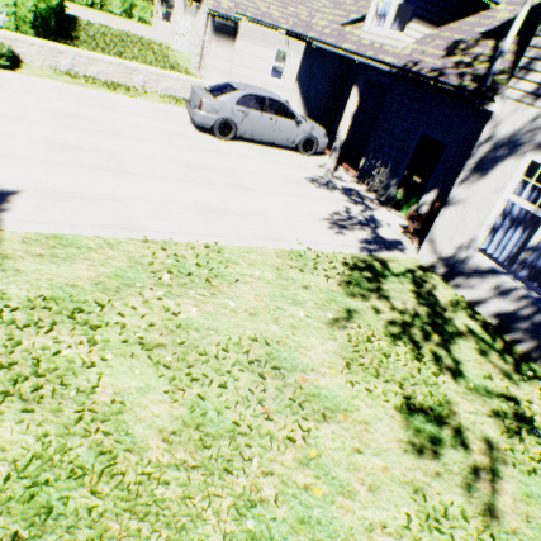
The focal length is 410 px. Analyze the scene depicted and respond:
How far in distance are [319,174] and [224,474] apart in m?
10.6

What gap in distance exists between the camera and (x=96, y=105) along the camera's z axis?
1245cm

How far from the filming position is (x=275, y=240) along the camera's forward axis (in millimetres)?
7997

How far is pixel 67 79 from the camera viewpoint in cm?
1428

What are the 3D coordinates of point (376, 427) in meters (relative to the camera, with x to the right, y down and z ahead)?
(1.23, 1.81, 4.61)

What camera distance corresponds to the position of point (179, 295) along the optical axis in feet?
18.7

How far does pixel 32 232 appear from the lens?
19.7 ft

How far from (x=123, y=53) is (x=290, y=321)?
21.3 m

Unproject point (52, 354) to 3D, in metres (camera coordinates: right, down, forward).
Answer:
(-2.29, 0.88, 4.27)

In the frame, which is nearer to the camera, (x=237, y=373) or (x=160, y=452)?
(x=160, y=452)

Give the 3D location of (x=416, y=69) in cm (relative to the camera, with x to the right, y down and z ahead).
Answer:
(333, -459, 934)

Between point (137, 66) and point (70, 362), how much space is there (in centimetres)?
1472

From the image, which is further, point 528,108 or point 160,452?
point 528,108

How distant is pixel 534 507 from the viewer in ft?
14.0

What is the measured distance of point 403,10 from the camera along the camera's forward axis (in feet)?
35.5

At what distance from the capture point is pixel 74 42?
2036 centimetres

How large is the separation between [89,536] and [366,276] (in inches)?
239

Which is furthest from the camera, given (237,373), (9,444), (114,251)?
(114,251)

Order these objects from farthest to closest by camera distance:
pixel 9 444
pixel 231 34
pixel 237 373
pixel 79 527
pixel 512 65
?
1. pixel 231 34
2. pixel 512 65
3. pixel 237 373
4. pixel 9 444
5. pixel 79 527

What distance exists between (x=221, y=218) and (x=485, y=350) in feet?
17.6

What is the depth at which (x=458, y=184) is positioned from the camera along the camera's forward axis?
8.39 meters

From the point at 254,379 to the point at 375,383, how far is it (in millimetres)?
1680

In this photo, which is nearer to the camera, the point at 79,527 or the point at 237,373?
the point at 79,527
